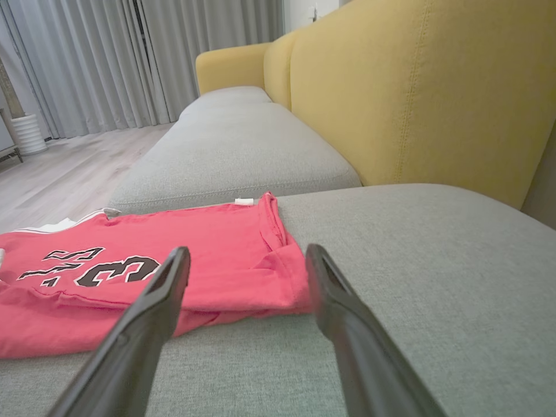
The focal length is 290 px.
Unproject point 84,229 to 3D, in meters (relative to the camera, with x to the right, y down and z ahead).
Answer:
(-0.254, 0.027, 0.346)

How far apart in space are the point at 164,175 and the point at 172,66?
317.7 centimetres

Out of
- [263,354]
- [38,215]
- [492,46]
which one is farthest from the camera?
[38,215]

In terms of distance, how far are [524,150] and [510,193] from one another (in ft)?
0.282

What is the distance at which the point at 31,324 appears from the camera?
187 mm

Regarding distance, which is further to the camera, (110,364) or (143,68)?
(143,68)

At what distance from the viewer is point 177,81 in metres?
3.295

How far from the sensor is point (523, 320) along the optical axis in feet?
0.686

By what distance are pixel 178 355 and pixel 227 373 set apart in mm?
37

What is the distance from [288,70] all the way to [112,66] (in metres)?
2.617

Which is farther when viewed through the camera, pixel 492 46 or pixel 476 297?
pixel 492 46

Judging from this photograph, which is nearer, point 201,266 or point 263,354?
point 263,354

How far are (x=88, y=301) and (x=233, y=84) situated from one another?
268.6 centimetres

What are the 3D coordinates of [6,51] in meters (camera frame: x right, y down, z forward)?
(-2.805, -1.651, 2.671)

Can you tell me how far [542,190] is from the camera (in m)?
0.599

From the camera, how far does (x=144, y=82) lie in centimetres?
322.8

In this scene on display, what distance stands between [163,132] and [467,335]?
3.118m

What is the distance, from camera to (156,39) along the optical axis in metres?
3.085

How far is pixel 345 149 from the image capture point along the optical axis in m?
0.743

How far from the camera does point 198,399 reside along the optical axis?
156 mm

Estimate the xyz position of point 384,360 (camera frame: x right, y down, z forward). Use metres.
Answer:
(0.024, 0.034, 0.064)

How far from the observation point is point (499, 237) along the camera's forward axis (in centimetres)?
31.1

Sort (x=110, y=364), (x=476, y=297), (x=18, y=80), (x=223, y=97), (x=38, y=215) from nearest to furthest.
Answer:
1. (x=110, y=364)
2. (x=476, y=297)
3. (x=38, y=215)
4. (x=223, y=97)
5. (x=18, y=80)
